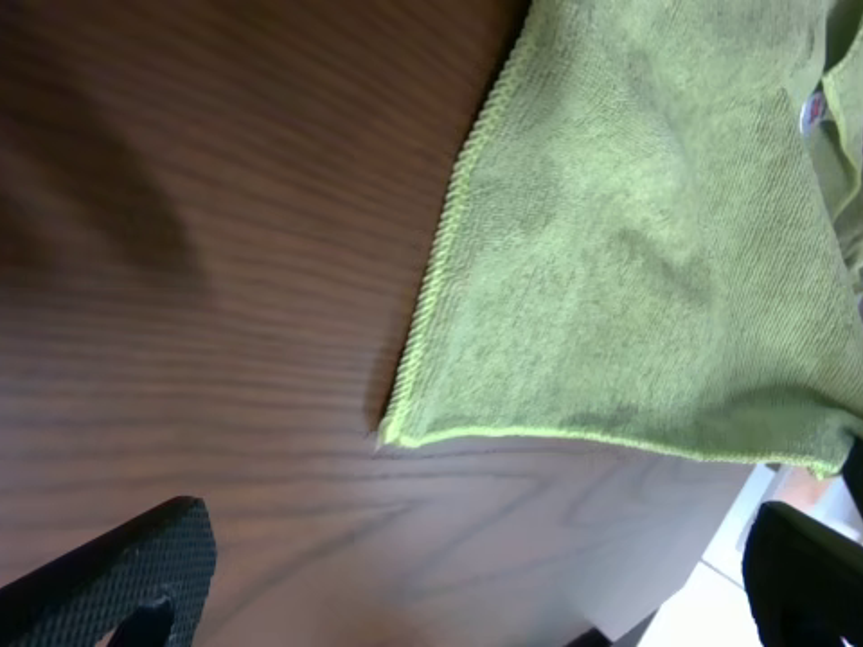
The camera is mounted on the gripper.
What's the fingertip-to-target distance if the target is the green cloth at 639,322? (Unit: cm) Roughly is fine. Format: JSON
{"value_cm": 18}
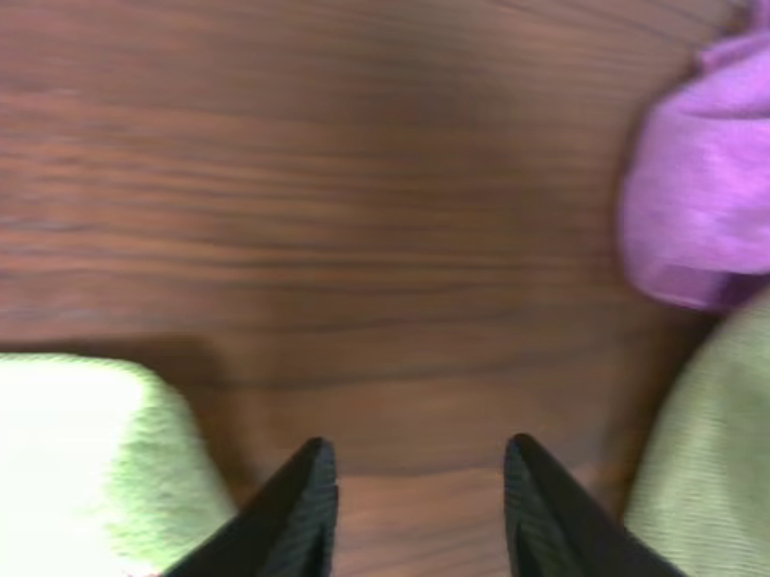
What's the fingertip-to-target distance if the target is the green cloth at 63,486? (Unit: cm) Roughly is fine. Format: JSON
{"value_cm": 9}
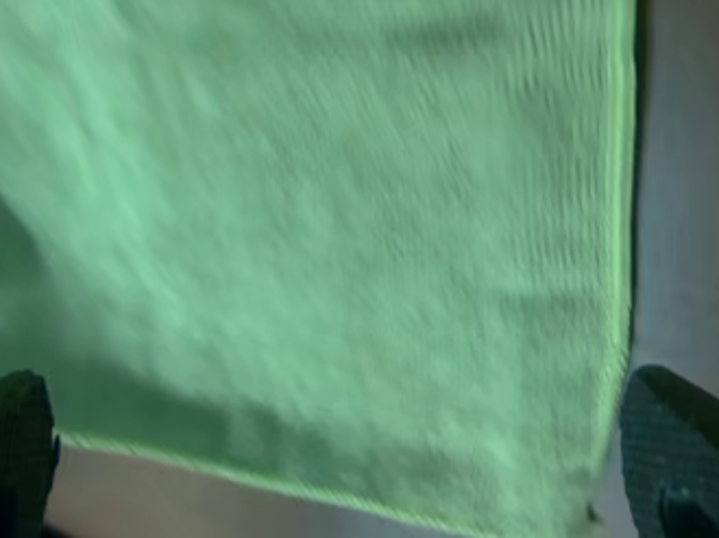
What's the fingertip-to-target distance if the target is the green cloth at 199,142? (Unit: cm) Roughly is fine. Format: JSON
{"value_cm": 12}
